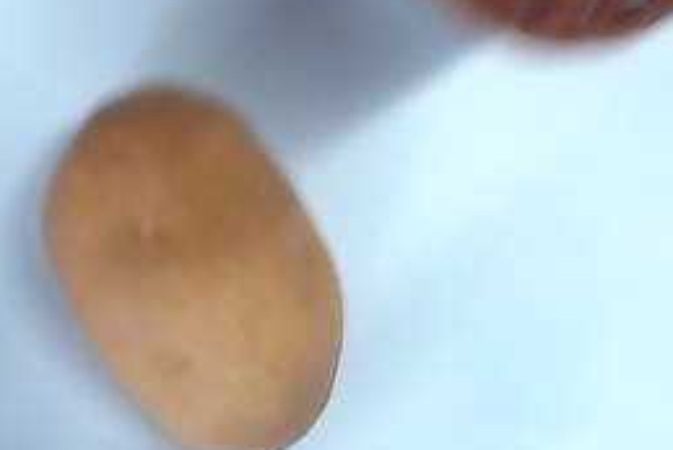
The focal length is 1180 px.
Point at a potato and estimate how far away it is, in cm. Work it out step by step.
Position in the image: (193, 271)
Edge pixels: (89, 338), (305, 214)
Size in the image = sqrt((305 - 89)^2 + (338 - 214)^2) = 249 px
True size: about 5.5 cm
Depth = focal length * true size / size in the image = 1180 * 5.5 / 249 = 26.1 cm
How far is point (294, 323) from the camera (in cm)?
25.3
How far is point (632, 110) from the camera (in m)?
0.335
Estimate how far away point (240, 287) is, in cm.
25.0
